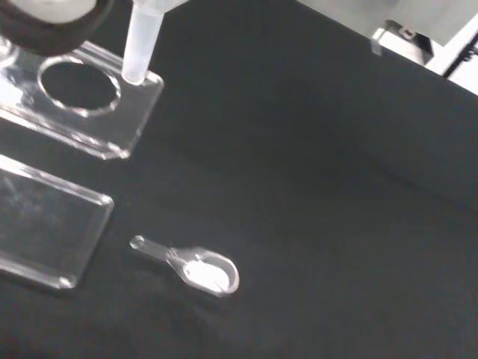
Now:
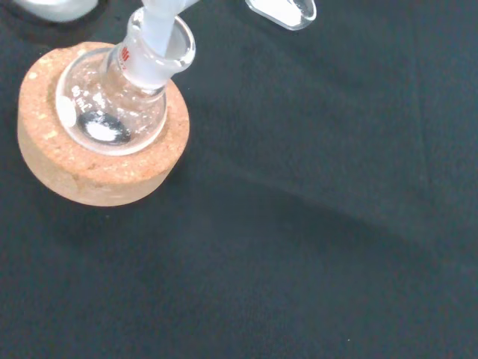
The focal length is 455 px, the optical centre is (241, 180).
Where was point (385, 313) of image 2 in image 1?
out of view
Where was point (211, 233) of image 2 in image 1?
out of view
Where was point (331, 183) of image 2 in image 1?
out of view
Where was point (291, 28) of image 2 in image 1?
[219, 295]
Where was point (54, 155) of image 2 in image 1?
out of view
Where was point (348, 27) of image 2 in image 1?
[271, 280]
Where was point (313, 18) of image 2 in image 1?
[234, 288]
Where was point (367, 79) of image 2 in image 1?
[283, 331]
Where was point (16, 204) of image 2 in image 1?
out of view
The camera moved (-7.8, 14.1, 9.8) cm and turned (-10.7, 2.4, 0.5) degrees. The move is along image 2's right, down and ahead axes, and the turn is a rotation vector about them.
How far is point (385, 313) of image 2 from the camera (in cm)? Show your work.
In image 1: out of view, so can't triangulate
Estimated depth ≈ 27.6 cm
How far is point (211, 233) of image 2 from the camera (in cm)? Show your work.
In image 1: out of view, so can't triangulate
Estimated depth ≈ 24.6 cm
